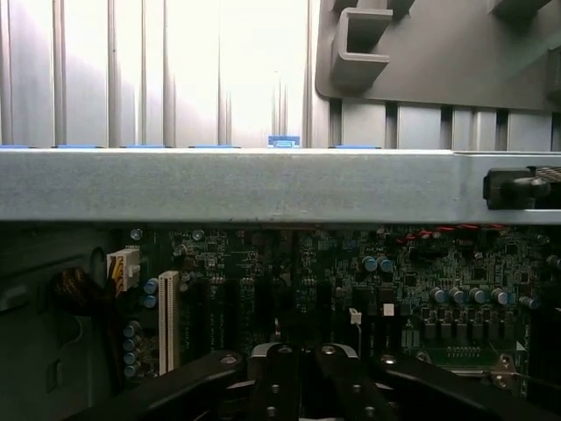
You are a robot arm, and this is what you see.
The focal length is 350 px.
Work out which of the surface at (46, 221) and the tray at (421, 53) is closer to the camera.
surface at (46, 221)
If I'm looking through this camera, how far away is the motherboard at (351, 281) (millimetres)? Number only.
229
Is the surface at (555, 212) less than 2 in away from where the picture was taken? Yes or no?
no
